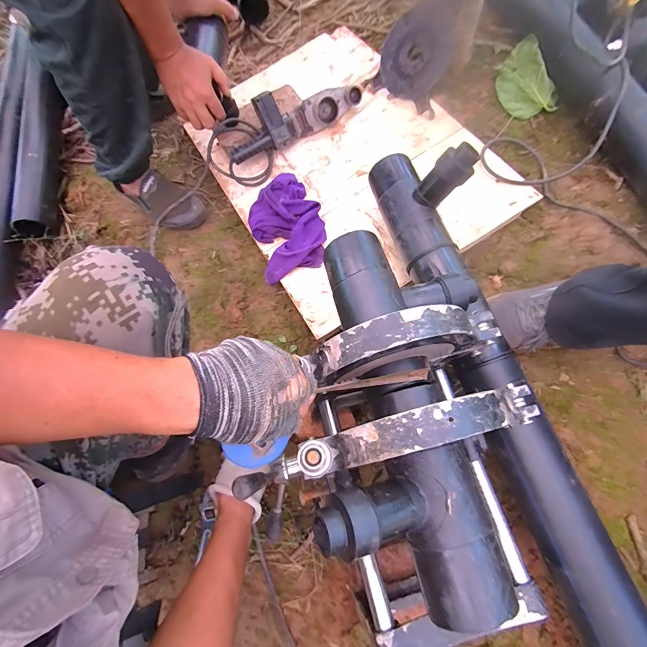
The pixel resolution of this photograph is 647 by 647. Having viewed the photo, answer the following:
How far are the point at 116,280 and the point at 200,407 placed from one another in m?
0.152

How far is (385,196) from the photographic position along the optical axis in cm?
61.8

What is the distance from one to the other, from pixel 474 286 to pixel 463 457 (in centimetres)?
23.1

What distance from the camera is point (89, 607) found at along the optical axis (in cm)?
27.0

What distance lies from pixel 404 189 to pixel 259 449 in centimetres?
49.8

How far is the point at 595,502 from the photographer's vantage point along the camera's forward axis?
1.800 ft

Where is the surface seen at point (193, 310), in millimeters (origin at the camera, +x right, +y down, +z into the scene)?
(-303, -29, 782)

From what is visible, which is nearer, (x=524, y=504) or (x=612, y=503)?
(x=524, y=504)

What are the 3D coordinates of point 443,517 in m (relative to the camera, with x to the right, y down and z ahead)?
(0.118, 0.191, 0.330)

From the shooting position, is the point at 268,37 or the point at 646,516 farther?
the point at 268,37

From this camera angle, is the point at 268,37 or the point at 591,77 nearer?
the point at 591,77

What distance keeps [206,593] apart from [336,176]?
79.3 centimetres

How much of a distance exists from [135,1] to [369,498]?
2.462 feet

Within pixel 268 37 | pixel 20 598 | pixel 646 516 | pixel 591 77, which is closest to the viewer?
pixel 20 598

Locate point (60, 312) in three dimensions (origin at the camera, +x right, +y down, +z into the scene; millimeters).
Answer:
(-239, -10, 305)

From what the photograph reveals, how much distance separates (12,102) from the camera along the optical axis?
1.034 metres

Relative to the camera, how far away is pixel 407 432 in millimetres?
305

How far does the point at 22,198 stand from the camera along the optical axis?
2.843ft

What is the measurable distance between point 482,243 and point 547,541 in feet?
1.731

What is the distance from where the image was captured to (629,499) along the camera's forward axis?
54.7 centimetres

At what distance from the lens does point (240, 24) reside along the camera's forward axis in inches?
41.58

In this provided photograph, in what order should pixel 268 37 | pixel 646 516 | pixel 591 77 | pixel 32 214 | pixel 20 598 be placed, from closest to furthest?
pixel 20 598 < pixel 646 516 < pixel 591 77 < pixel 32 214 < pixel 268 37

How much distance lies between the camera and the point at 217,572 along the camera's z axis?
39.9cm
